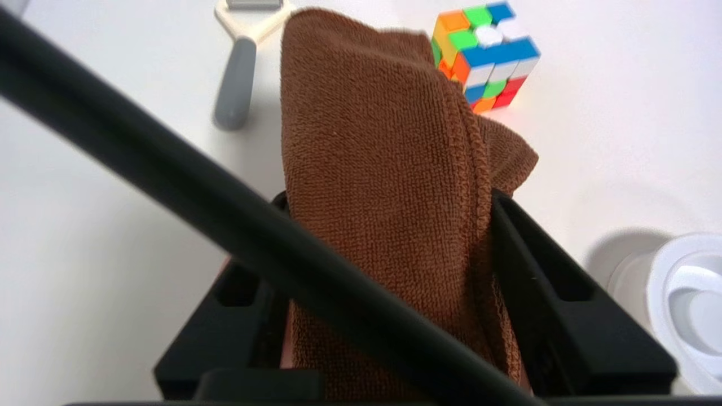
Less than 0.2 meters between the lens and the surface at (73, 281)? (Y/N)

N

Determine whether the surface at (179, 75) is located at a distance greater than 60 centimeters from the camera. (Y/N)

N

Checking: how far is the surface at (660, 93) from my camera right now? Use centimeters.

30.9 centimeters

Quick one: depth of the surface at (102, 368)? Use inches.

8.7 inches

